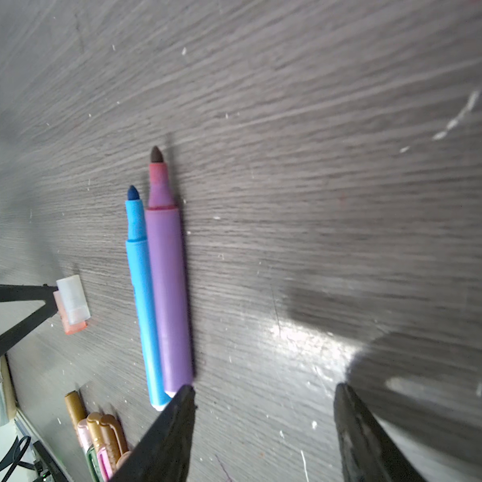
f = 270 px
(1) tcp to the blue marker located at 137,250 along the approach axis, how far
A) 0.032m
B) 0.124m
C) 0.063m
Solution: C
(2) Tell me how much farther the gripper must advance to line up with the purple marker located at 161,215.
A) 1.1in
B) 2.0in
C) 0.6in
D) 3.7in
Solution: B
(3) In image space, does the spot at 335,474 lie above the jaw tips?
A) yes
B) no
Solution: B
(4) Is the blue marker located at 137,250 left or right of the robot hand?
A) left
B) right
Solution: A
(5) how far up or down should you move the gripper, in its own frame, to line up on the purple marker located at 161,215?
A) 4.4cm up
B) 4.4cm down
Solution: A
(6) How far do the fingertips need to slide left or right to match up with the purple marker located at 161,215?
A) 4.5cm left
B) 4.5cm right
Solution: A
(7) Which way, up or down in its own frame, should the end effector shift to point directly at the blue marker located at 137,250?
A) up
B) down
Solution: A
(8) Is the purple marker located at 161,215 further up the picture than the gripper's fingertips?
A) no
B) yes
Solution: B
